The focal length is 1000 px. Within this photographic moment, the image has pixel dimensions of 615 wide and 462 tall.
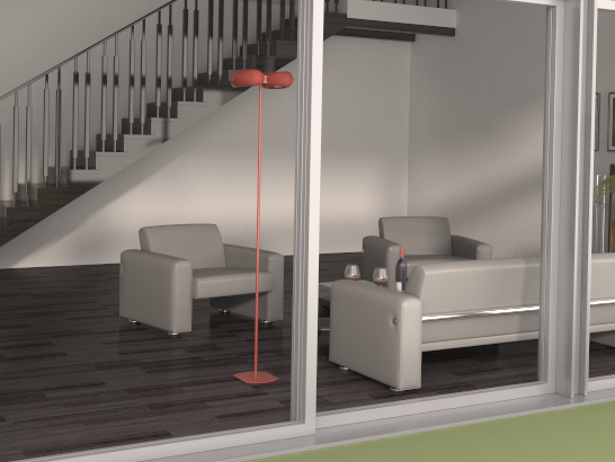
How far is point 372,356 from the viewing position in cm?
577

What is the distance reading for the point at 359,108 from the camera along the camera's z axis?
12436 millimetres

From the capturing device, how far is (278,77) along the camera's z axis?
568 centimetres

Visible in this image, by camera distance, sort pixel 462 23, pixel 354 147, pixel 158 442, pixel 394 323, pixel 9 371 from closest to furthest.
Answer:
1. pixel 158 442
2. pixel 394 323
3. pixel 9 371
4. pixel 462 23
5. pixel 354 147

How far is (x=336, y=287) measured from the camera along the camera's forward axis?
6.15 meters

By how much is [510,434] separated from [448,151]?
24.5 ft

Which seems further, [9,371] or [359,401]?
[9,371]

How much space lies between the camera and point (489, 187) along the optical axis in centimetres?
1132

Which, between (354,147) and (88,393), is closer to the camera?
(88,393)

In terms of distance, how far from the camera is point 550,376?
551 centimetres

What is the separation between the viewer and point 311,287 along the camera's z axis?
4.70m

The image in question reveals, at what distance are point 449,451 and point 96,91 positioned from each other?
7.44 meters

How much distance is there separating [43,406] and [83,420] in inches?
14.9

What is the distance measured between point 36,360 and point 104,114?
13.4 ft

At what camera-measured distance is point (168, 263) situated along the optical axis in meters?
7.16

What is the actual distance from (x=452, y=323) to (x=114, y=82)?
5428 millimetres

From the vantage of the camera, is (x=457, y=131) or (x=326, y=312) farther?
(x=457, y=131)

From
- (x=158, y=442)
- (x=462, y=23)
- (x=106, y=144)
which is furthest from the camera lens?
(x=462, y=23)

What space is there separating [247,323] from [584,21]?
3575mm

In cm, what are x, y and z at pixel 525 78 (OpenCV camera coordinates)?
(238, -166, 1067)

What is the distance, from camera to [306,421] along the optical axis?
475 cm

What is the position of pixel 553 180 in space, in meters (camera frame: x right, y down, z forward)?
(1.36, -0.27, 5.41)

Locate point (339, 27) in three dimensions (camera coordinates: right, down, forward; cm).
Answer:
(36, -228, 1110)
